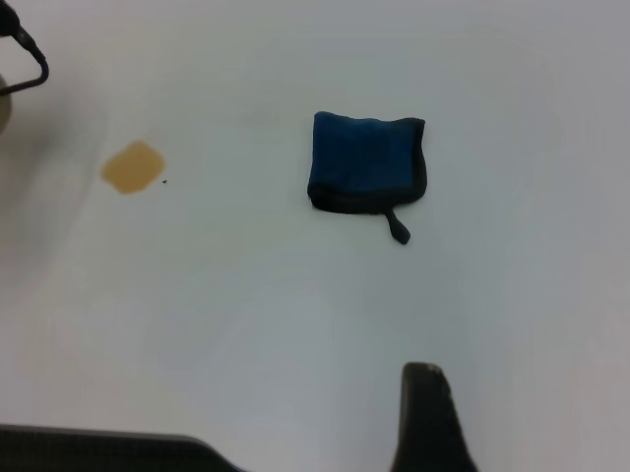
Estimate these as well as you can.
Considering the gripper fingers open to 2.5 centimetres, is the stain narrow enough to fit between them? Format: JSON
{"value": false}
To reach the stain, which way would the rag need to slide across the image, right or left? Format: JSON
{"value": "left"}
